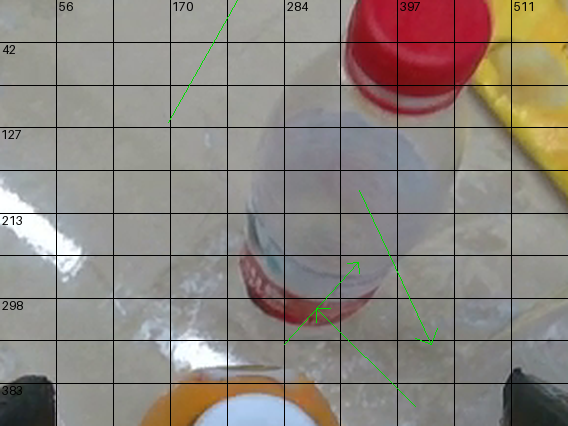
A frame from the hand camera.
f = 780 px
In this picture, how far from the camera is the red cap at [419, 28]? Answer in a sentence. The red cap at [419, 28] sits about 0.176 meters away.
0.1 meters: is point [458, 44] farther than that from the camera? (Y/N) Y.
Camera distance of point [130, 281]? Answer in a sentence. Point [130, 281] sits about 0.382 meters away.
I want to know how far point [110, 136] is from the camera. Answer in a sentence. The depth is 0.408 meters.
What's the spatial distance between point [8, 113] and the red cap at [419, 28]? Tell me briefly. Roughly 0.289 meters.
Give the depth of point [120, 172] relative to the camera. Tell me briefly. Maybe 0.402 meters.
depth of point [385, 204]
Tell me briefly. Approximately 0.223 meters.
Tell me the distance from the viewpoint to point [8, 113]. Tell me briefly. Roughly 0.407 meters from the viewpoint.
